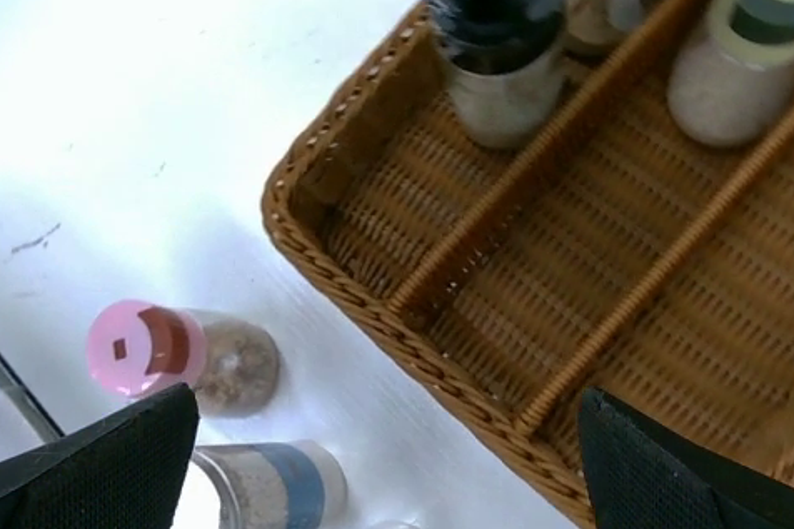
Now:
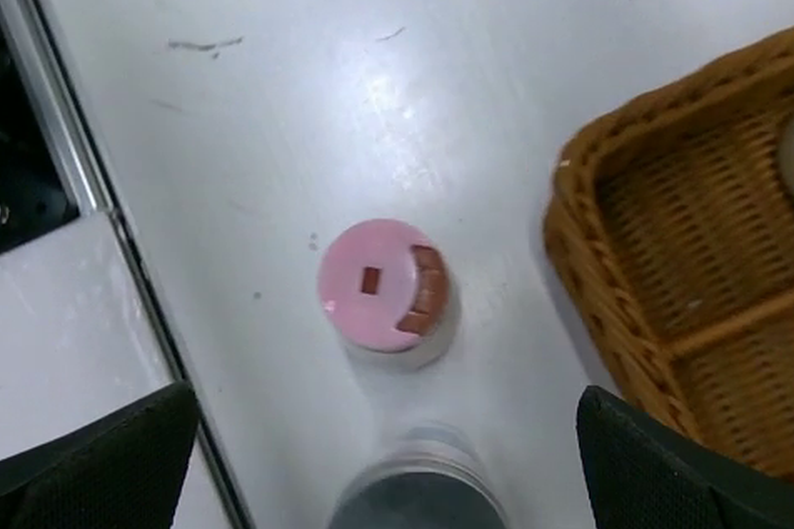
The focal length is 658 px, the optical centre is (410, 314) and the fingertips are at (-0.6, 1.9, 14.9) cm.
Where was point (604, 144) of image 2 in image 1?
[287, 179]
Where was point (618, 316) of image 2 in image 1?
[343, 298]
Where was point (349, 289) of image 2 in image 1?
[109, 361]
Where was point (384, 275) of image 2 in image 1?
[127, 341]
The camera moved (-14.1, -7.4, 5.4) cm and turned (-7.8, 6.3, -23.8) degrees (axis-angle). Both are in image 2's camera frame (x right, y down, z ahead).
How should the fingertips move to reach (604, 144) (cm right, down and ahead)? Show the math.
In image 1: (287, 179)
Lens distortion: small
With the camera's turn undone = (287, 179) rotated by (7.8, -6.3, 23.8) degrees = (295, 24)
Parallax in x = 295 - 604 = -309 px
Pixels from centre = 295 - 410 = -115 px
Depth = (focal length * move right - pixels from centre * move ahead) / parallax = (658 * (-14.1) - (-115) * 5.4) / (-309) = (-9277.8 - (-621)) / (-309) = -8656.8 / (-309) = 28.0 cm
Right of the camera = (x - centre x) * depth / focal length = (604 - 410) * 28.0 / 658 = 8.3 cm
Down from the camera = (y - centre y) * depth / focal length = (144 - 314) * 28.0 / 658 = -7.2 cm
Offset = (right, down, depth) - fingertips = (8.3, -7.2, 28.0) - (-0.6, 1.9, 14.9) = (8.9, -9.1, 13.1) cm
Between the fingers? no
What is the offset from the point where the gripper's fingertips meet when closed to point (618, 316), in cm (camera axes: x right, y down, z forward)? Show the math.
In image 1: (343, 298)
Lens distortion: small
With the camera's turn undone = (343, 298) rotated by (7.8, -6.3, 23.8) degrees = (301, 167)
Parallax in x = 301 - 618 = -317 px
Pixels from centre = 301 - 410 = -109 px
Depth = (focal length * move right - pixels from centre * move ahead) / parallax = (658 * (-14.1) - (-109) * 5.4) / (-317) = (-9277.8 - (-588.6)) / (-317) = -8689.2 / (-317) = 27.4 cm
Right of the camera = (x - centre x) * depth / focal length = (618 - 410) * 27.4 / 658 = 8.7 cm
Down from the camera = (y - centre y) * depth / focal length = (316 - 314) * 27.4 / 658 = 0.1 cm
Offset = (right, down, depth) - fingertips = (8.7, 0.1, 27.4) - (-0.6, 1.9, 14.9) = (9.3, -1.8, 12.5) cm
Between the fingers? no
